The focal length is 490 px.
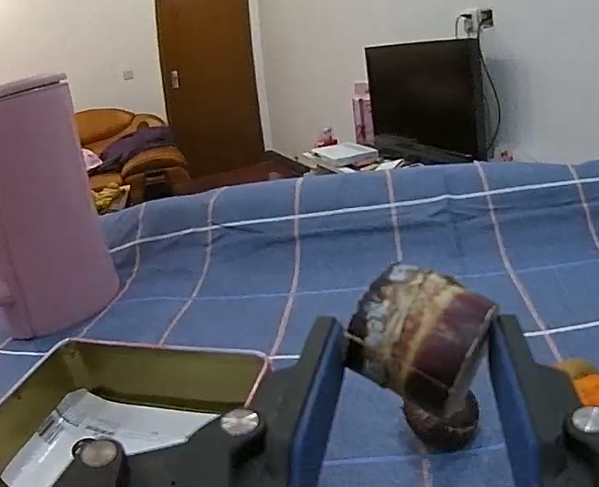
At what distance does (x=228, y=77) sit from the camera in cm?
424.6

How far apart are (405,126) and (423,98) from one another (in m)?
0.199

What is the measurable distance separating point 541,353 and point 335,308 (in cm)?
15.4

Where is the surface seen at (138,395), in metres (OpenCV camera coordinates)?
(-0.104, 0.094, 0.281)

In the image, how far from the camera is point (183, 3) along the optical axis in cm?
388.4

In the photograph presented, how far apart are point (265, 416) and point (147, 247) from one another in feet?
1.415

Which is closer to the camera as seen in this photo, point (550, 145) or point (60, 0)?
point (550, 145)

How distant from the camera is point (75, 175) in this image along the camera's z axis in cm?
40.4

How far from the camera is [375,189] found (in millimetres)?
446

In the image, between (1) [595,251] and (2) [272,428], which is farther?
(1) [595,251]

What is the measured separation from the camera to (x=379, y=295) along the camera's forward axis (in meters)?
0.116

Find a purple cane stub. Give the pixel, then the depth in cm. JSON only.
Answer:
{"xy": [420, 336], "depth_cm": 10.7}

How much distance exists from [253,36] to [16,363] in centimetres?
435.0

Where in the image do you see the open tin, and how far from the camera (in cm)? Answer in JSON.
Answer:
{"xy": [66, 363], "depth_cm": 27.7}

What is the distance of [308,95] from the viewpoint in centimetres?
337.5

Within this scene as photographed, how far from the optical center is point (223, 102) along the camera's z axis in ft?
14.086

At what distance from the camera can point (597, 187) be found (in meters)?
0.382

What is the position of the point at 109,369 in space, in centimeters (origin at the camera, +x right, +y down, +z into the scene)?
(-12.2, 7.8, 27.9)

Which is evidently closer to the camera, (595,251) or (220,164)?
(595,251)
